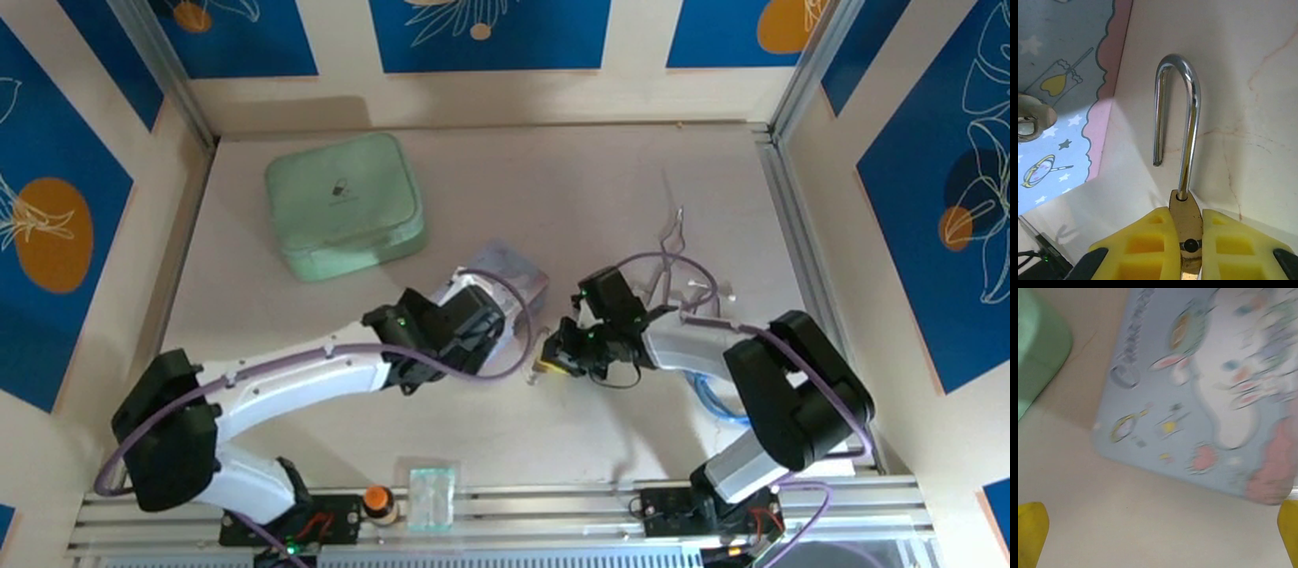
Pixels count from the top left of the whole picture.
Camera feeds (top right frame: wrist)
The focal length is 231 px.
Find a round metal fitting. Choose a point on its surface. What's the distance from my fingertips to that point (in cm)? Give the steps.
Where the fingertips would meet: pixel (1190, 222), depth ~ 9.4 cm
Round metal fitting: pixel (1022, 117), depth ~ 7.5 cm
Forward = object depth - fingertip depth = 7.5 - 9.4 = -1.9 cm
Right of the fingertips ~ -5.6 cm
Down from the fingertips ~ -4.1 cm
Straight-line distance = sqrt(forward**2 + right**2 + down**2) = sqrt((-1.9)**2 + (-5.6)**2 + (-4.1)**2) = 7.2 cm
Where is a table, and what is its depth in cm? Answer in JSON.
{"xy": [1282, 117], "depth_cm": 6.4}
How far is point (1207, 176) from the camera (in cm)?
9.1
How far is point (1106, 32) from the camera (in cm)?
8.4
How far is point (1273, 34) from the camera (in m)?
0.058
